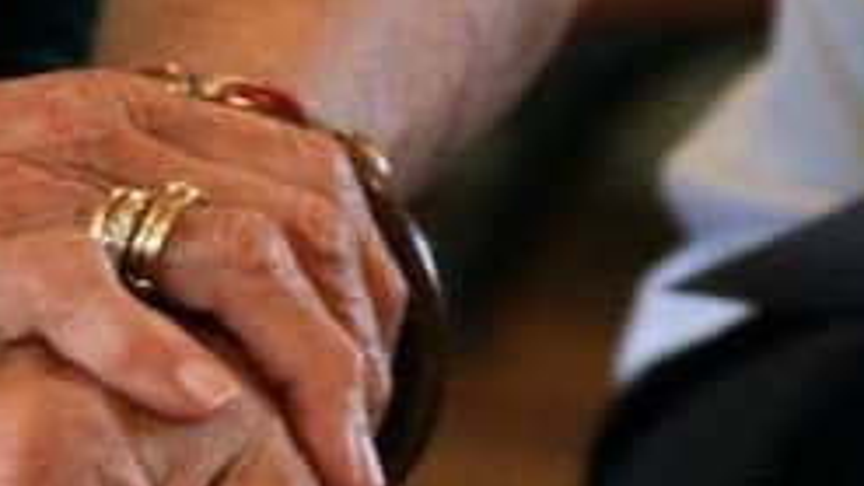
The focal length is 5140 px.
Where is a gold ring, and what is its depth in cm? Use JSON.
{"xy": [155, 232], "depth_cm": 88.6}
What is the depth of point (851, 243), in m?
1.077
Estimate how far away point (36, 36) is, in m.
1.091
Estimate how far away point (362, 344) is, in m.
0.903
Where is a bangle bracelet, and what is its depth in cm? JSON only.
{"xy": [400, 243], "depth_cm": 92.6}
